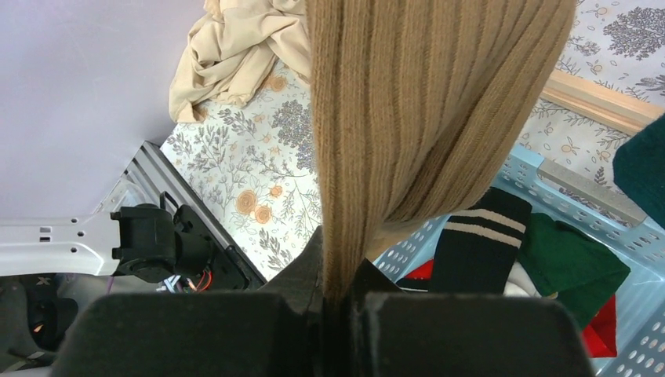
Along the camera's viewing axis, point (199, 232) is 53.2 centimetres out.
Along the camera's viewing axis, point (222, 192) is 55.1 centimetres out.
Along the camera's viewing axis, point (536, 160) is 28.7 centimetres out.
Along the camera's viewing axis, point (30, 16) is 47.4 centimetres out.
